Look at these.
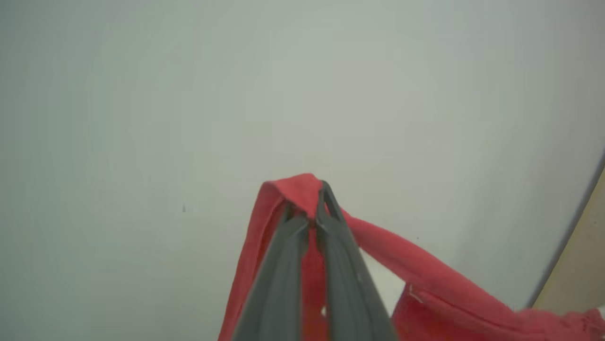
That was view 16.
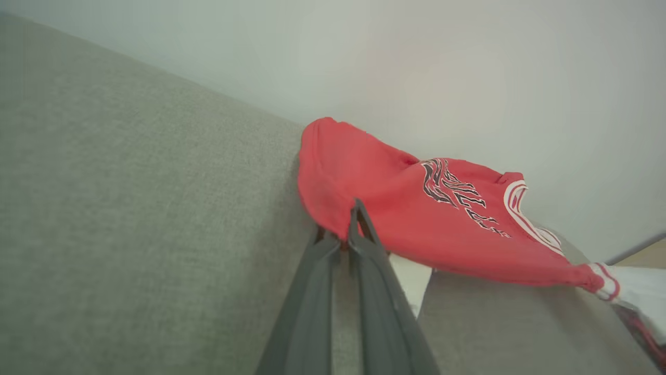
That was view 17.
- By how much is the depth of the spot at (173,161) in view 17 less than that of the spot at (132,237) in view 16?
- 17.1 centimetres
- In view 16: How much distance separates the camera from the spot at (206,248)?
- 36.7 centimetres
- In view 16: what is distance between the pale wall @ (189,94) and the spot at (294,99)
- 15.2 centimetres
